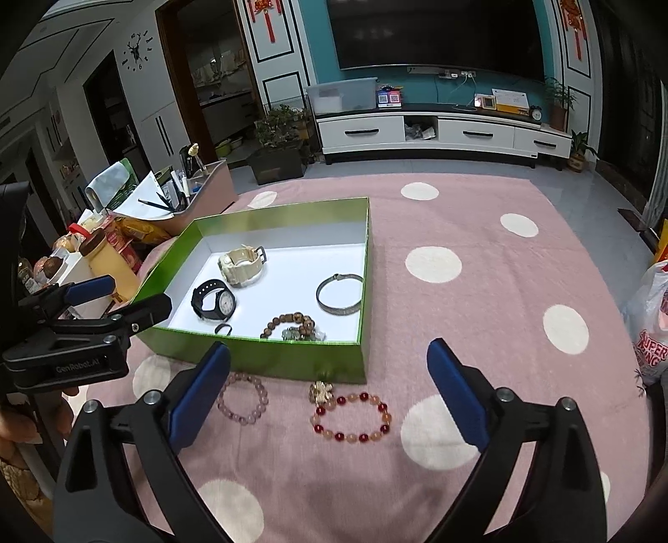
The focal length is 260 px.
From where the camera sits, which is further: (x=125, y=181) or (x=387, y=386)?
(x=125, y=181)

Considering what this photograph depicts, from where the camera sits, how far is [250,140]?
10.717ft

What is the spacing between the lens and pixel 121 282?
1.144ft

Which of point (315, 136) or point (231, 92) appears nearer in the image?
point (315, 136)

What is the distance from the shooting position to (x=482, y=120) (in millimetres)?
1304

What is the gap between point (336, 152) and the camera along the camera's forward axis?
1.72 metres

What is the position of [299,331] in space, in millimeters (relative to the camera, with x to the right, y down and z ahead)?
(-30, 58, 249)

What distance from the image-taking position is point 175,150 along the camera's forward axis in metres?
2.20

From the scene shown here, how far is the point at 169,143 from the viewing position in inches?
84.15

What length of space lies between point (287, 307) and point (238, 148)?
3.46 meters

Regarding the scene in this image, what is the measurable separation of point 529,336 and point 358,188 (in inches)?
15.60

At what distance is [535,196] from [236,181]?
2.12 m

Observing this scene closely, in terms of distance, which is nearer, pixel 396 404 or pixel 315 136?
pixel 396 404

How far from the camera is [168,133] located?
6.733 ft

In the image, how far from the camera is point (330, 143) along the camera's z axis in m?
1.68

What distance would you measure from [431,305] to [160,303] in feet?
0.83

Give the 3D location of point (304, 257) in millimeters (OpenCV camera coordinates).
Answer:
(-35, -19, 356)

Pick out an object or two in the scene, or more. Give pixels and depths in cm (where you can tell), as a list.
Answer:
- deer-motif wall clock [138,50]
- long white media cabinet [442,133]: 146.0 cm
- large dark television [434,33]
